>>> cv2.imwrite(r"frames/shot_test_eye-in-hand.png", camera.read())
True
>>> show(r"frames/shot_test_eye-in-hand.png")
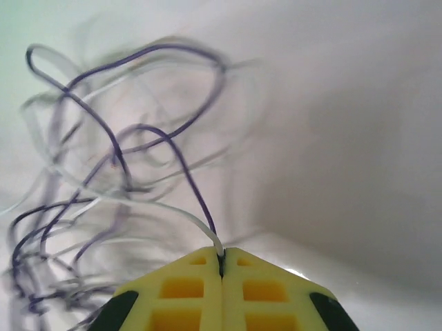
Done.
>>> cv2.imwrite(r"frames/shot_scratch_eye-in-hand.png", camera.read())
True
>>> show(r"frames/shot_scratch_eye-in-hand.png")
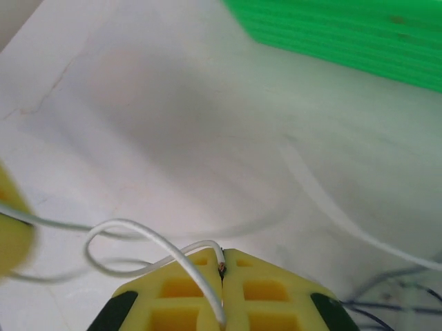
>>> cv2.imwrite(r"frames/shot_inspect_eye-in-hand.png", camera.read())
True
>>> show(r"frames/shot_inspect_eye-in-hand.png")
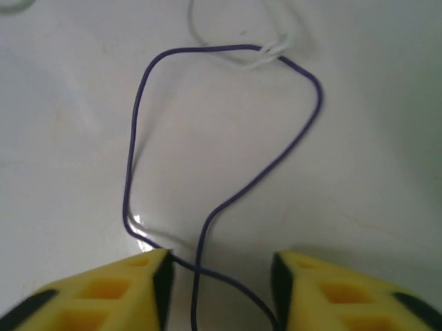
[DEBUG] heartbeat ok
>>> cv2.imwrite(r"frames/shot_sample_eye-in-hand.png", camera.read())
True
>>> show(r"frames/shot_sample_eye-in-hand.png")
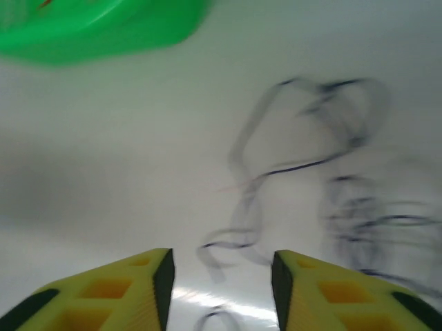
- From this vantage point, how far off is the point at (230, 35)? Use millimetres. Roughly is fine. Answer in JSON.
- {"result_mm": 217}
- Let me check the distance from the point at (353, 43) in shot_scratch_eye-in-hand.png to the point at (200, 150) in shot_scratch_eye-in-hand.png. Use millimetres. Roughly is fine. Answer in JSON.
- {"result_mm": 127}
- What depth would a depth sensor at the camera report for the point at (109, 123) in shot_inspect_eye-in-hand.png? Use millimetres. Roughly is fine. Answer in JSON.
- {"result_mm": 117}
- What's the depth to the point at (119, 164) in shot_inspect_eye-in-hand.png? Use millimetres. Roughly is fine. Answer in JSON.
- {"result_mm": 114}
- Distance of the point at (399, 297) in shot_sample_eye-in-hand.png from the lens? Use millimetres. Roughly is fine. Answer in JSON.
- {"result_mm": 62}
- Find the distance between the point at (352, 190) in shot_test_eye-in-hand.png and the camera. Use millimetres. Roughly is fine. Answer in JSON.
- {"result_mm": 91}
